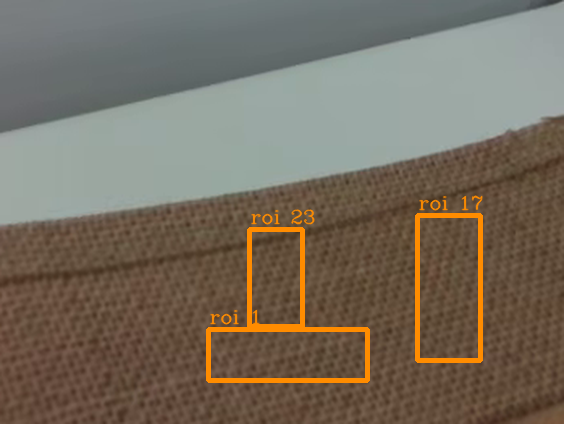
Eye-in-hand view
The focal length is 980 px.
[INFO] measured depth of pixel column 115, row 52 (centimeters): 31.5
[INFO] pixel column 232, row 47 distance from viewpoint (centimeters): 34.5
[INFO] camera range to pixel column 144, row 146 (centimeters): 31.5
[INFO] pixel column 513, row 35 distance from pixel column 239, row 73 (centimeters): 12.4
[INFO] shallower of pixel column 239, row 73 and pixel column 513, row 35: pixel column 239, row 73
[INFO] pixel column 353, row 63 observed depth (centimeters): 37.5
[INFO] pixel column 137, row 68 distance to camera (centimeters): 32.5
